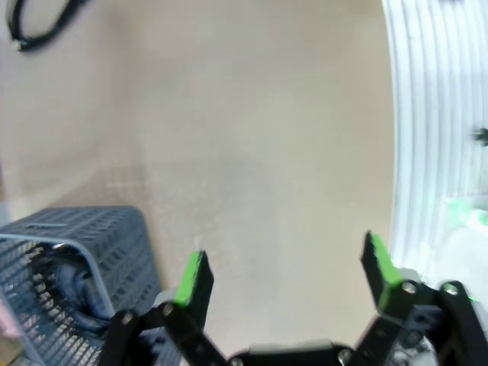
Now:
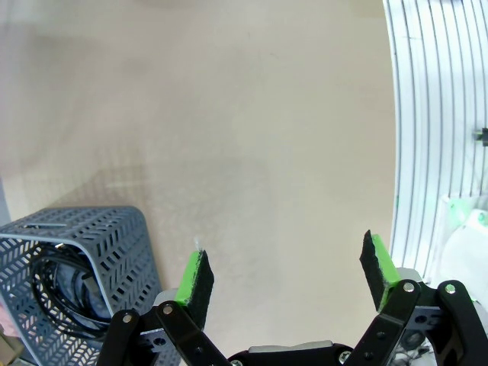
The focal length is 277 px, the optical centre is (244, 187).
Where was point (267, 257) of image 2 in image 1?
[266, 256]
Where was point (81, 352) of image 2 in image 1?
[84, 350]
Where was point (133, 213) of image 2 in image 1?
[133, 213]
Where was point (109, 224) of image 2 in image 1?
[109, 224]
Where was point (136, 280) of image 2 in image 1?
[136, 279]
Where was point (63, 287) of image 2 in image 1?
[66, 286]
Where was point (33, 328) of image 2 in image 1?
[36, 326]
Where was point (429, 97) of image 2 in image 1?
[428, 97]
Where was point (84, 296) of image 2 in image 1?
[86, 295]
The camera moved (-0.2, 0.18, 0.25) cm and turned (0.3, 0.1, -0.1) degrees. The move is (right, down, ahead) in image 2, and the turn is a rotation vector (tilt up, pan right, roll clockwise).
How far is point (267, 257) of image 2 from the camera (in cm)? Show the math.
Same point in image 1: (266, 256)
Lens distortion: small
With the camera's turn undone = (266, 256) rotated by (-0.3, -0.1, 0.1) degrees = (265, 258)
Disparity in x = 265 - 267 = -2 px, too small to triangulate
Depth by eye ~ 32.8 cm
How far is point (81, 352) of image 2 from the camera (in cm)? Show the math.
Same point in image 1: (84, 350)
Lens distortion: too large to triangulate
Depth by eye ~ 38.8 cm
